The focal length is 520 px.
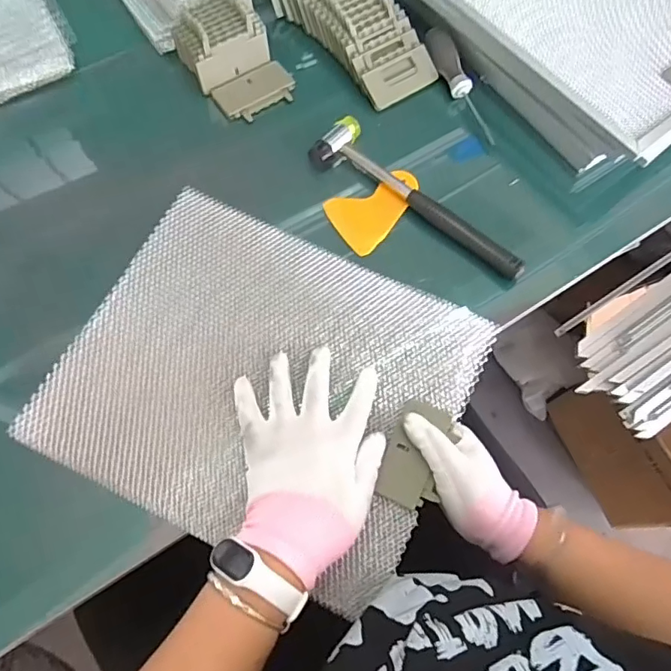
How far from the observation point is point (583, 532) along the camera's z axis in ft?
1.356

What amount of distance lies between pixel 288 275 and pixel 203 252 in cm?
8.4

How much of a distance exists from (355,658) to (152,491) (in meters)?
0.206

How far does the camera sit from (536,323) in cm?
114.1

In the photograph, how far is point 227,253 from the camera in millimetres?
492

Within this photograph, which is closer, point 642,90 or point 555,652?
point 555,652

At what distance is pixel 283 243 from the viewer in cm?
50.2

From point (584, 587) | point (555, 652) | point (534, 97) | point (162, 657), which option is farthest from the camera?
point (534, 97)

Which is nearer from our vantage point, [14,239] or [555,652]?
[555,652]

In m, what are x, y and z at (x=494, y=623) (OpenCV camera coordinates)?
(0.091, 0.165, 0.296)

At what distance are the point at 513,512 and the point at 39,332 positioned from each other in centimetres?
91.4

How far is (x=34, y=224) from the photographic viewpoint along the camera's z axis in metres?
0.984

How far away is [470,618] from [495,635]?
0.051 feet

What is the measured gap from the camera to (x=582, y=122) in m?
0.509

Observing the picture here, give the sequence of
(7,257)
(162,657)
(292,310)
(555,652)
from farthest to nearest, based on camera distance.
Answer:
(7,257) → (292,310) → (162,657) → (555,652)

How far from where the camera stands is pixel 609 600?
0.379 m

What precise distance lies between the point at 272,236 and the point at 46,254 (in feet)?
2.314

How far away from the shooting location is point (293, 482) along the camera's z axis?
39.9 cm

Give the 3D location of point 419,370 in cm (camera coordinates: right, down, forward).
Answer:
(7.6, 3.1, 46.3)

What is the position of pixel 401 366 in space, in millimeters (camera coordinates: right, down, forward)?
(60, 28, 464)

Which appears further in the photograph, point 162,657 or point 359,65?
point 359,65

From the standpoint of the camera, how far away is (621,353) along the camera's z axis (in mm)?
668

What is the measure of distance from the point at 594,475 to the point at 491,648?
2.388 ft
